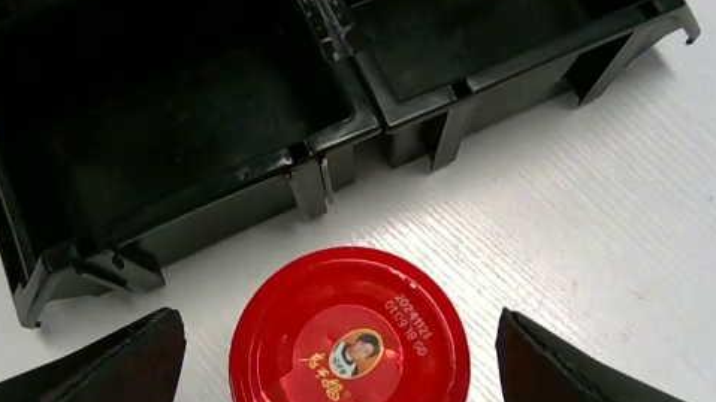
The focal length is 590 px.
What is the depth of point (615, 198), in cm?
30.7
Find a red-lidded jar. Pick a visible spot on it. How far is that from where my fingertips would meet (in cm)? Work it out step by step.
Where the fingertips would meet: pixel (338, 323), depth ≈ 14.9 cm
Red-lidded jar: pixel (352, 350), depth ≈ 15.7 cm
Forward = object depth - fingertip depth = 15.7 - 14.9 = 0.8 cm
Right of the fingertips ≈ 0.3 cm
Down from the fingertips ≈ 0.8 cm
Distance = sqrt(forward^2 + right^2 + down^2) = sqrt(0.8^2 + 0.3^2 + 0.8^2) = 1.2 cm
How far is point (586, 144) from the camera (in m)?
0.313
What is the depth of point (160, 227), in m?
0.226
